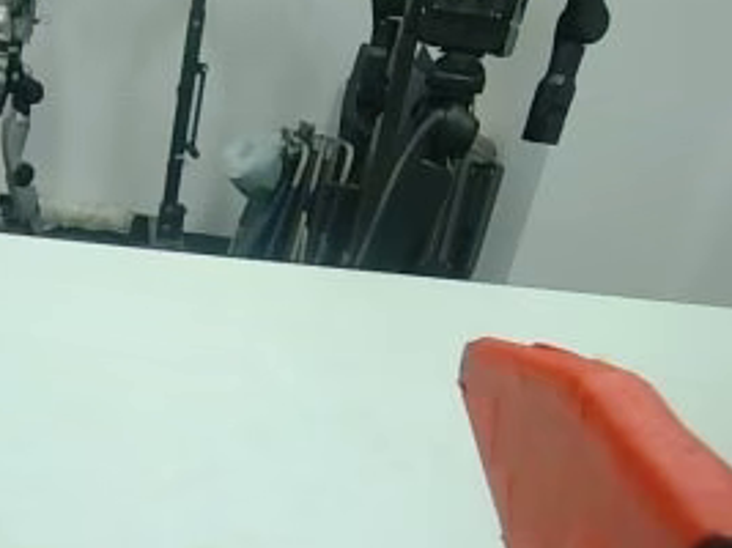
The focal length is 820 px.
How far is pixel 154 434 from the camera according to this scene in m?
0.39

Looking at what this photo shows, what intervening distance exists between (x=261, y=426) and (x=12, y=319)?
0.740 feet

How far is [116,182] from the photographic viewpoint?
3.15 meters

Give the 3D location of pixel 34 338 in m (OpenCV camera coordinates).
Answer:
(-0.210, 0.037, 0.504)

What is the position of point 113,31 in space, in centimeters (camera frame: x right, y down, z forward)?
(-90.6, -87.6, 305.8)

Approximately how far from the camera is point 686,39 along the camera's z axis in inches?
110.09

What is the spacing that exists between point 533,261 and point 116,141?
1548mm

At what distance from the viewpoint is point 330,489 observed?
1.178 ft

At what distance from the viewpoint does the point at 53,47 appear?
9.943ft

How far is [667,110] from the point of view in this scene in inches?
111.54

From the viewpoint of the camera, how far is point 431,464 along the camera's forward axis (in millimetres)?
400

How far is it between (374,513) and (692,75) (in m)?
2.72

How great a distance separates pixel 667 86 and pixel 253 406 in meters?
2.61

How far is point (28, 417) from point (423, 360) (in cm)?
26.6

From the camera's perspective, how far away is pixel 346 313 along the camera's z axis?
0.65 m

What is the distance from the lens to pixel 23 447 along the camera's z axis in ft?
1.15

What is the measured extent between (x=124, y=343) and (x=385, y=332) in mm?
191

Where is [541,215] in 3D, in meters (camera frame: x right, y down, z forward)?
(0.528, -0.168, 2.844)
